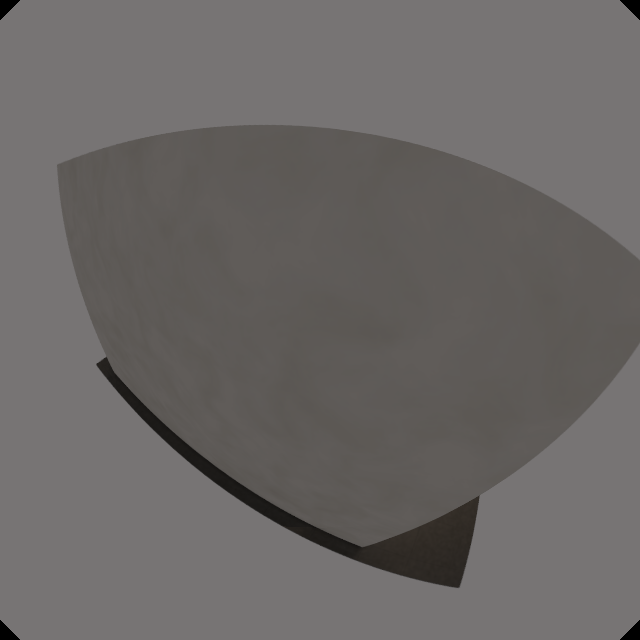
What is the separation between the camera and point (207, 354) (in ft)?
3.728

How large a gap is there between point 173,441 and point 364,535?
7.167 ft

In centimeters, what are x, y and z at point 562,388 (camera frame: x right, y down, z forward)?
(63.7, 18.0, 47.0)

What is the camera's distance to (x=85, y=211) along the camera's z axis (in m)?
1.231

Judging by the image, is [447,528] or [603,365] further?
[447,528]

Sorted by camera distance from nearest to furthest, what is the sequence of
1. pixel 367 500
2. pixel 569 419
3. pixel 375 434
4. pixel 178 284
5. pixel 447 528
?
pixel 569 419 < pixel 375 434 < pixel 178 284 < pixel 367 500 < pixel 447 528

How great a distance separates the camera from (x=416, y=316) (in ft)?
1.948

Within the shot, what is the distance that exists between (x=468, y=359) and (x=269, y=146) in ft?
2.351

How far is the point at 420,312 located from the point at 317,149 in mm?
440

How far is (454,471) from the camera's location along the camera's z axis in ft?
2.587

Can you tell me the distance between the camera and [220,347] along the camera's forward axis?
104.9 centimetres

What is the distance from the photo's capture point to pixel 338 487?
48.85 inches

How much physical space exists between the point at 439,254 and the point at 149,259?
1.167m

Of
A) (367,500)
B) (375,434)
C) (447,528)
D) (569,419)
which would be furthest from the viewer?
(447,528)

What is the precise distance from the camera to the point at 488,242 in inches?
17.25

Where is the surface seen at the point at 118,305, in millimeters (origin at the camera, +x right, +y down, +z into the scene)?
(-1460, -105, 1526)

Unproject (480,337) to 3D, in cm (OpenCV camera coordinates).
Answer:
(37.4, 4.1, 53.8)

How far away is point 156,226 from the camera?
0.888 m

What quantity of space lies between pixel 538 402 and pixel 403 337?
44.2cm

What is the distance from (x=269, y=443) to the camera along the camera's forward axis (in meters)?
1.310

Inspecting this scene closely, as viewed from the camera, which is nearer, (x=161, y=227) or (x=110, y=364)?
(x=161, y=227)

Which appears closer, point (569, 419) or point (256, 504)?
point (569, 419)

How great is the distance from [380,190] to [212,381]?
1171mm
